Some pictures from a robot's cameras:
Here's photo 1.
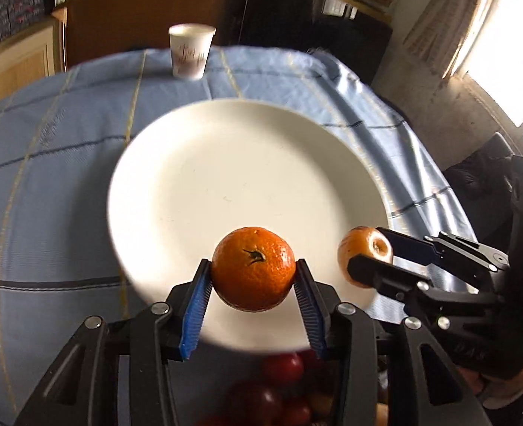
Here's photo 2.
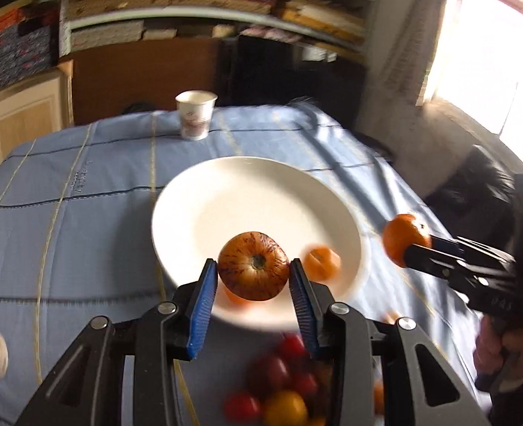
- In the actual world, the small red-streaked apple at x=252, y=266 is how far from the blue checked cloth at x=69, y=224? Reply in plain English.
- I get 0.271 metres.
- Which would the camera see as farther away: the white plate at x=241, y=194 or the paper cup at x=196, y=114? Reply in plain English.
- The paper cup lies farther out.
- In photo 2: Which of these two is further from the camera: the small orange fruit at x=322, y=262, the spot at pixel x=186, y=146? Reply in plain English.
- The spot at pixel x=186, y=146 is deeper.
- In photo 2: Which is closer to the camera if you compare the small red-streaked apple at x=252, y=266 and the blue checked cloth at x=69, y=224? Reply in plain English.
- The closer one is the small red-streaked apple.
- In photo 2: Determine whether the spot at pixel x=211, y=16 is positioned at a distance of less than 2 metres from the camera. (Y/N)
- Y
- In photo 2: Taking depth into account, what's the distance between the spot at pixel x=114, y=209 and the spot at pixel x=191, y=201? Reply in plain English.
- About 0.110 metres apart.
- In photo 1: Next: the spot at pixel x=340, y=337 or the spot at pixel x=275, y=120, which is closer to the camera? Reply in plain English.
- The spot at pixel x=340, y=337 is closer.
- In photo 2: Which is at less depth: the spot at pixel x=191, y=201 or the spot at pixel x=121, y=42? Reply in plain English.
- Going with the spot at pixel x=191, y=201.
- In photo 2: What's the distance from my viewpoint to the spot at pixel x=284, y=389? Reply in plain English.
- Depth: 0.148 metres.
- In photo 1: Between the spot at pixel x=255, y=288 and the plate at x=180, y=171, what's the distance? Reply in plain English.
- About 0.152 metres, straight-line.
